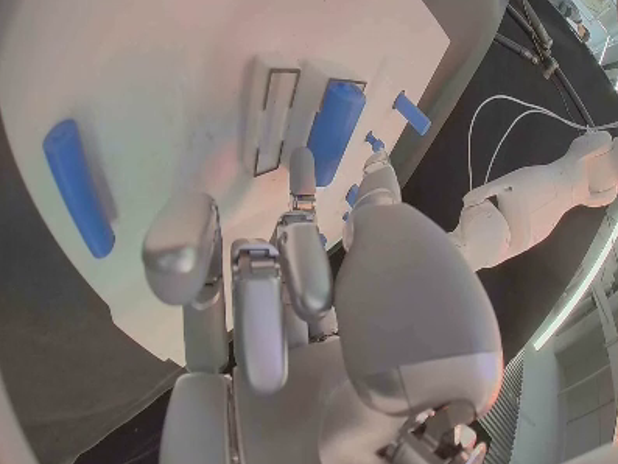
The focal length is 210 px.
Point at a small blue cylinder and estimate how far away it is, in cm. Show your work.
Position in the image: (403, 106)
Edges: (396, 98), (426, 129)
Apparent size = sqrt((426 - 396)^2 + (129 - 98)^2) = 43 px
Actual size: about 4.4 cm
Distance = focal length * actual size / apparent size = 210 * 4.4 / 43 = 21.5 cm
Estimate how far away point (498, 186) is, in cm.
28.2
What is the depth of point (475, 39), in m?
0.32
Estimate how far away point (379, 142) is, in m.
0.22
